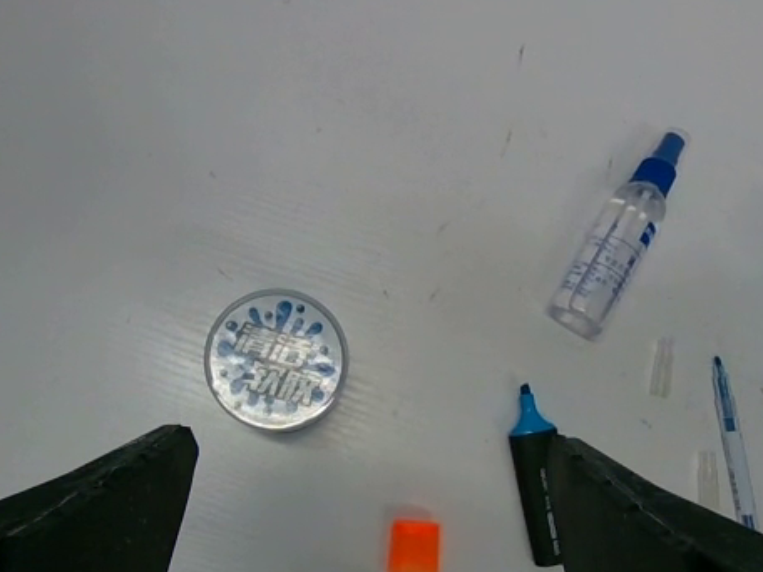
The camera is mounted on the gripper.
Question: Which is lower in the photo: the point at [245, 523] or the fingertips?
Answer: The point at [245, 523]

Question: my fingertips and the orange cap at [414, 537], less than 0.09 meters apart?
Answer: No

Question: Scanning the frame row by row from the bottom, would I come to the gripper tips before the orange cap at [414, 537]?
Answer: No

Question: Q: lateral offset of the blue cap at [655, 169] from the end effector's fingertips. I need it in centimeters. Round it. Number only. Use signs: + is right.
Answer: 15

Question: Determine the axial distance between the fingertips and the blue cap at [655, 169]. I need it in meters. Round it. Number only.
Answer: 0.24

